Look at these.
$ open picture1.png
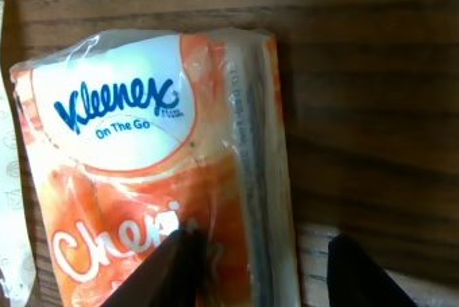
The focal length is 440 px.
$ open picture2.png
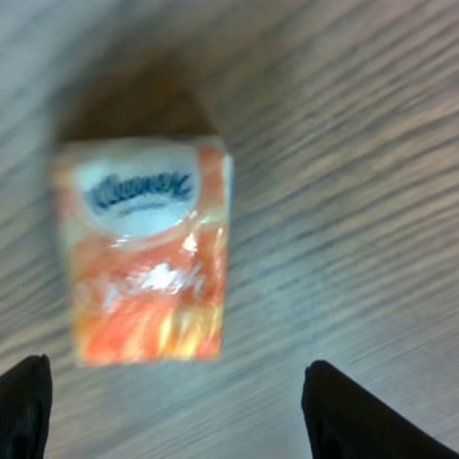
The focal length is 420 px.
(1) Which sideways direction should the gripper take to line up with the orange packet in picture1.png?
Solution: left
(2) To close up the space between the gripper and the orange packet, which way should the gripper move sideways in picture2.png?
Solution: left
